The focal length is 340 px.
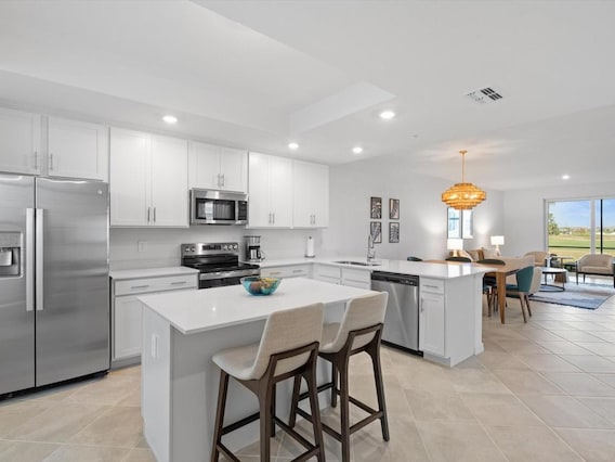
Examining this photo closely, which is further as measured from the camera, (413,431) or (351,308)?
(413,431)

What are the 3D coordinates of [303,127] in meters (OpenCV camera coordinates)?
(-0.04, -1.12, 3.65)

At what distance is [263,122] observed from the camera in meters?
3.57

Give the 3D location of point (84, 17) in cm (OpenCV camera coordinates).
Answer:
(-143, -137, 218)

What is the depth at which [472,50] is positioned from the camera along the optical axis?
2.03 meters

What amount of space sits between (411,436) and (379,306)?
97cm

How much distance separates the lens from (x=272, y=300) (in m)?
2.14

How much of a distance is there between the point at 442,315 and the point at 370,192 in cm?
337

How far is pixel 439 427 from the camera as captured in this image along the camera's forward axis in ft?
7.53

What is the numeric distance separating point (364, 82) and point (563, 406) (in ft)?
10.0

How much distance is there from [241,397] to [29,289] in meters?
1.96

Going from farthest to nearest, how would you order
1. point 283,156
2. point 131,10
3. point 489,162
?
1. point 489,162
2. point 283,156
3. point 131,10

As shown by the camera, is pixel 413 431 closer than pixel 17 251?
Yes

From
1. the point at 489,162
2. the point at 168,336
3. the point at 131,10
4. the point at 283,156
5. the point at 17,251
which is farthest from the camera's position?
the point at 489,162

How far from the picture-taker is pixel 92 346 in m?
2.94

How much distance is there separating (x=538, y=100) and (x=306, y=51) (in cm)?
199

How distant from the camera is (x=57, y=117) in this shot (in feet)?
9.93

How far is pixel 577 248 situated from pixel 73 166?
11.9 m

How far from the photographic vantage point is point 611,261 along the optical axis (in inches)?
312

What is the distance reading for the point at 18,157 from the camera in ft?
9.34

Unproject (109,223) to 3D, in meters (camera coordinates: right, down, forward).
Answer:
(-1.89, -0.07, 3.25)

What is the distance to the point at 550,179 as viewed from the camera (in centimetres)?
841

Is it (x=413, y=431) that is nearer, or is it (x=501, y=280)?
(x=413, y=431)
